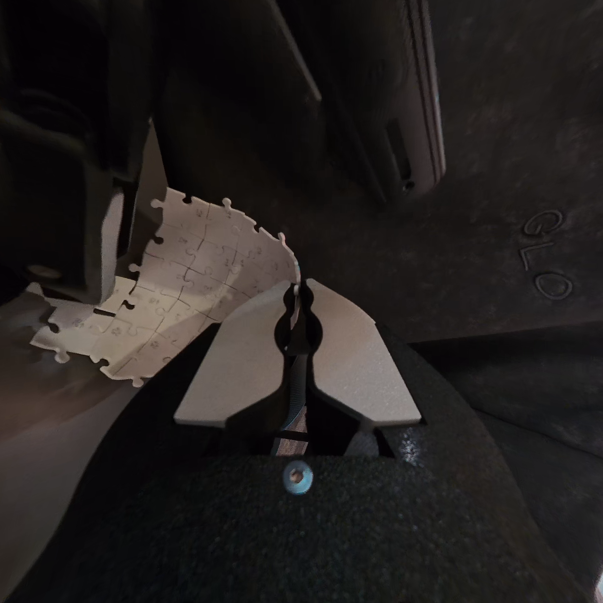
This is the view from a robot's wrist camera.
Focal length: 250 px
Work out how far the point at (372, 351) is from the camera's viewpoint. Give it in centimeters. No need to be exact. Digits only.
8
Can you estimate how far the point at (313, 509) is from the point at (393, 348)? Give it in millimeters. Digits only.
52
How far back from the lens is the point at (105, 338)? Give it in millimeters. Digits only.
148
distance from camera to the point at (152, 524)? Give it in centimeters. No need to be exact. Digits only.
4
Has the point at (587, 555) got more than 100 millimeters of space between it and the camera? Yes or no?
yes
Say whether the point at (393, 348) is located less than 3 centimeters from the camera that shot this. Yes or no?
no
